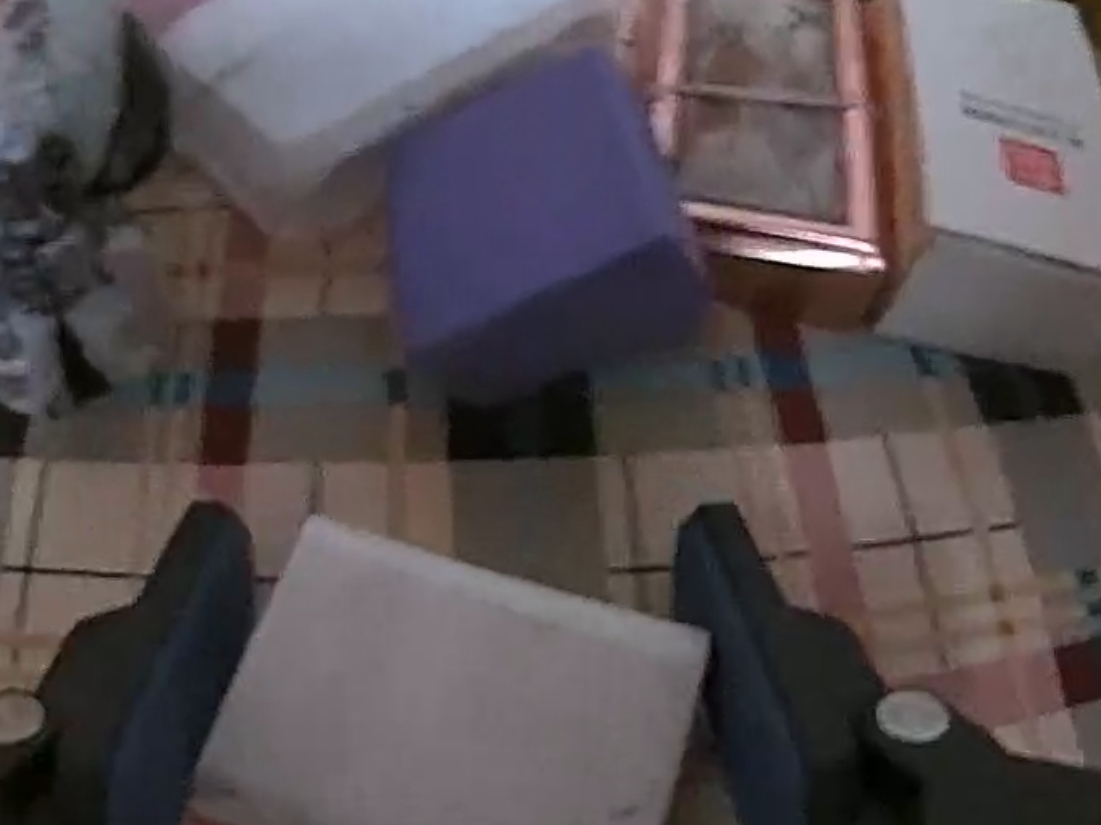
Question: If the picture stays fixed, which way must the frame move to put the small white box at (1022, 256) in the centre, right or left?
Answer: Right.

Question: If only the right half of the picture were kept, would the small white box at (1022, 256) be cropped out?
Answer: No.

